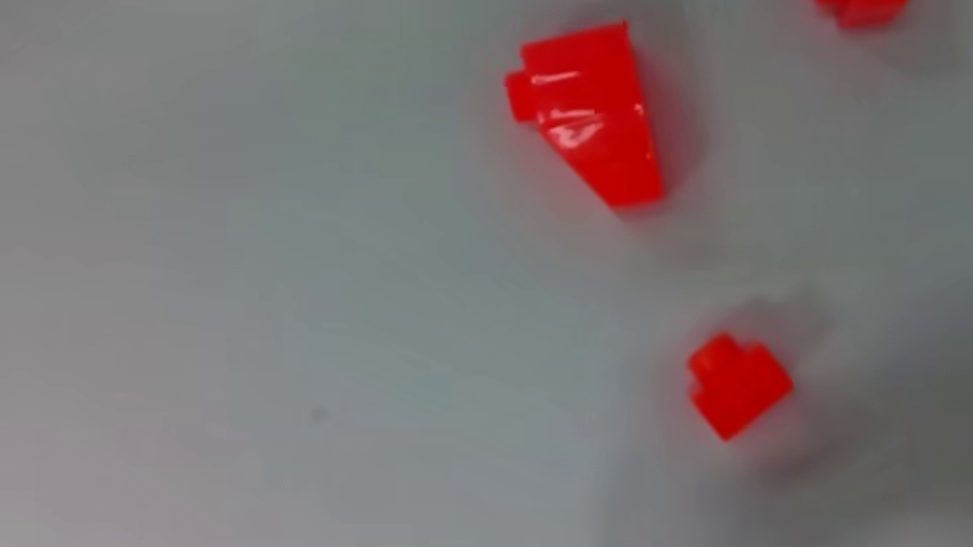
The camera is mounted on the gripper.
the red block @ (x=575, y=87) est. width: 1.9 cm
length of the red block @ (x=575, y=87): 2.8 cm
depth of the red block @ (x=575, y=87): 18.5 cm
